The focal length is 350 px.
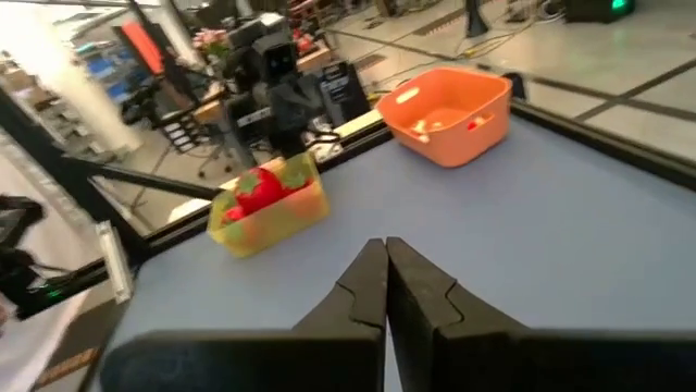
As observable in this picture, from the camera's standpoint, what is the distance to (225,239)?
55.0cm

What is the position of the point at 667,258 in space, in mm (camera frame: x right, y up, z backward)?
(273, -53, -302)

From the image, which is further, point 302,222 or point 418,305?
point 302,222

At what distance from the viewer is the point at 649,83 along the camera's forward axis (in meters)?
2.00

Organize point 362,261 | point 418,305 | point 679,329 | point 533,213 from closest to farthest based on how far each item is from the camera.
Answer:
point 418,305 → point 362,261 → point 679,329 → point 533,213

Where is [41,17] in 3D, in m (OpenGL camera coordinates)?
(-3.291, 1.920, -3.783)

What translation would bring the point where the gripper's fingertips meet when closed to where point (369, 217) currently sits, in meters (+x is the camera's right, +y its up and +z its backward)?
(0.019, -0.011, -0.416)

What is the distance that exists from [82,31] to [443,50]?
13.211 feet

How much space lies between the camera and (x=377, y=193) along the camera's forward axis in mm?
568

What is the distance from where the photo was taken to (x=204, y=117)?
2.23m

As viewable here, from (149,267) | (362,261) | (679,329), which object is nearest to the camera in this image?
(362,261)

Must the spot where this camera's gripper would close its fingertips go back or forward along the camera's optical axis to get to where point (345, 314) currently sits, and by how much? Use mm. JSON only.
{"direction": "back", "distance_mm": 47}

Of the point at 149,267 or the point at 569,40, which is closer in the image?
the point at 149,267

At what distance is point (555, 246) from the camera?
1.160ft

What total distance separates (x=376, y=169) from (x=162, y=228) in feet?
1.60

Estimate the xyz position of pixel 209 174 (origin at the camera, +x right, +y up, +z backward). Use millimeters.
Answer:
(-1250, 202, -3181)

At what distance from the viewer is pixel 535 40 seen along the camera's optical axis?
3153 mm

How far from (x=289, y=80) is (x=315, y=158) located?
25.9 centimetres

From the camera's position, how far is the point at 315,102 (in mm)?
460

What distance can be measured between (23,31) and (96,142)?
4.164ft

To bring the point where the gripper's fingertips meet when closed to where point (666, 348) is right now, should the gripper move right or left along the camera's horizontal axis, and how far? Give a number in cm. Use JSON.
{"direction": "right", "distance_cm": 2.1}

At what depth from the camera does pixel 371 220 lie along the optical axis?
51.4 cm

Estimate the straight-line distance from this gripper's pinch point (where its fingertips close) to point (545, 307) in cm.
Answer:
26.7

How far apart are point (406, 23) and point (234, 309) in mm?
5075

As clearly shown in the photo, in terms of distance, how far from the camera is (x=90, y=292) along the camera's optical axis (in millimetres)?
705

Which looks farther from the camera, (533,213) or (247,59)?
(247,59)

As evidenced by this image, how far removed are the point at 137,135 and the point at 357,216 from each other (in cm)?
493.4
